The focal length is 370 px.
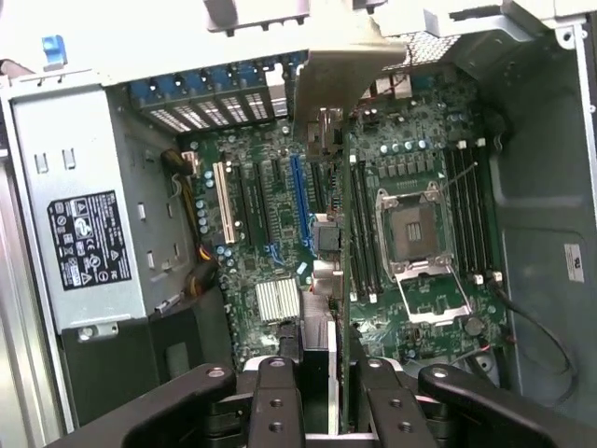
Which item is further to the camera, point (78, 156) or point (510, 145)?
point (510, 145)

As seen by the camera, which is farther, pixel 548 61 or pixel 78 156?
pixel 548 61

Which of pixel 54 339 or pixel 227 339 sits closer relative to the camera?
pixel 54 339

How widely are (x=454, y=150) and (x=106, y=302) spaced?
0.36 m

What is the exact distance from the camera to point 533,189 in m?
0.33

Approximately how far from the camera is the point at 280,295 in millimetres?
399

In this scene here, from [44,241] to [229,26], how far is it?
297 millimetres

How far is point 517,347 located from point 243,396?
40.2 cm

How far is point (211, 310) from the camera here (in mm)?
339

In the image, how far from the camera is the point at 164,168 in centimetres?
34.6

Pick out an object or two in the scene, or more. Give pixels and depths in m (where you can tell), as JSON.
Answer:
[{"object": "open CPU socket", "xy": [415, 229], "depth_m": 0.398}, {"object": "motherboard", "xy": [270, 233], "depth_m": 0.397}, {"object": "gpu", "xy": [341, 224]}]

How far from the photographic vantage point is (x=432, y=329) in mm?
405

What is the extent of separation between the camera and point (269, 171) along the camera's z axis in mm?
397

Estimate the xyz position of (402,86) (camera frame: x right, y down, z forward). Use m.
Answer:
(0.104, -0.141, 0.363)

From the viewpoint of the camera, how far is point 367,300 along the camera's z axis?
39.7cm

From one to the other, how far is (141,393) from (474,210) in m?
0.36

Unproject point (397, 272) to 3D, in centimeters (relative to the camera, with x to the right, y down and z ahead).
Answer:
(10.8, 4.7, 39.5)

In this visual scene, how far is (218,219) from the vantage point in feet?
1.31
